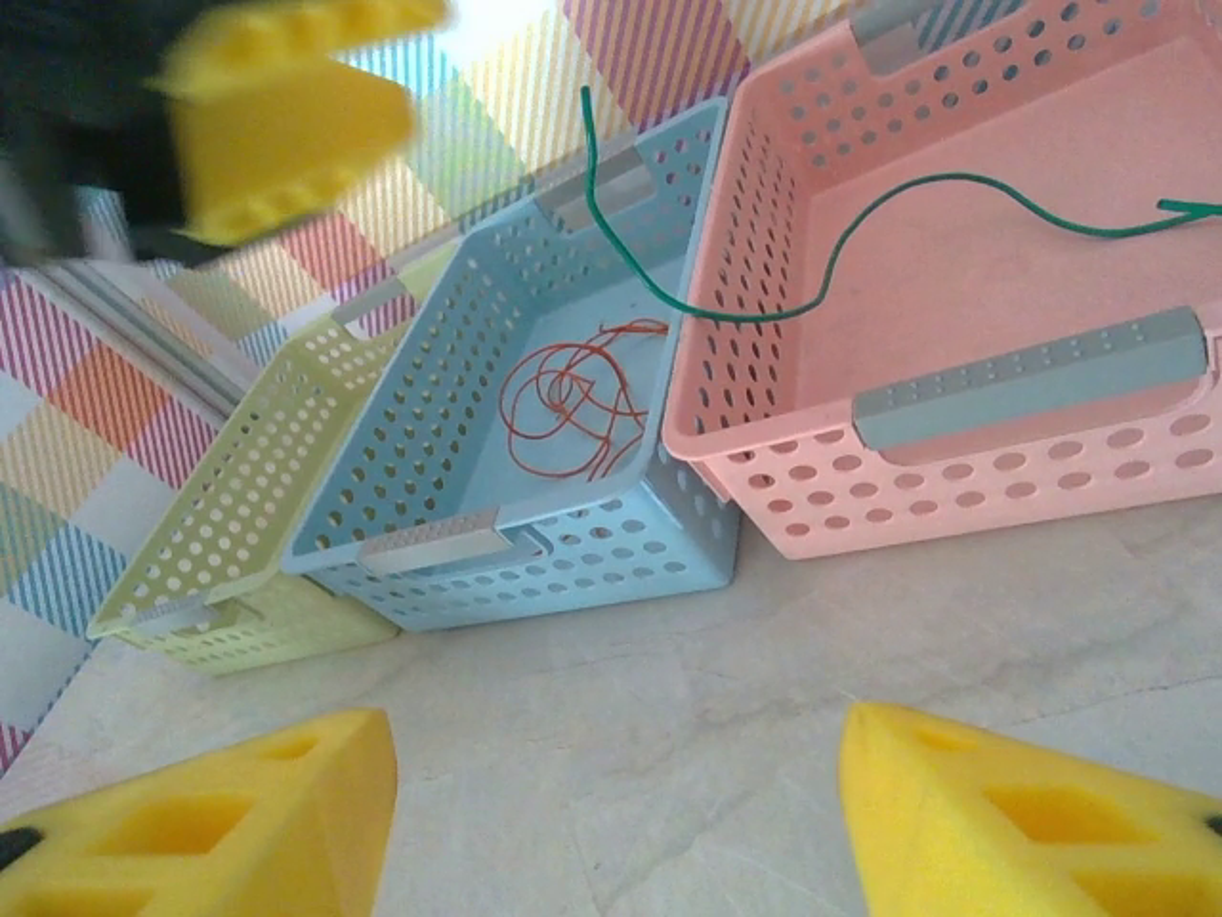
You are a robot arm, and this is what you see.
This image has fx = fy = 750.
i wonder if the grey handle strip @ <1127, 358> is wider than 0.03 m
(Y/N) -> N
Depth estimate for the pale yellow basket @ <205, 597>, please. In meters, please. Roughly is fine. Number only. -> 0.38
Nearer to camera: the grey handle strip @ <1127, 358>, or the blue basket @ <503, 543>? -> grey handle strip
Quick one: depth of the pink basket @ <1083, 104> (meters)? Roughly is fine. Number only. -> 0.37
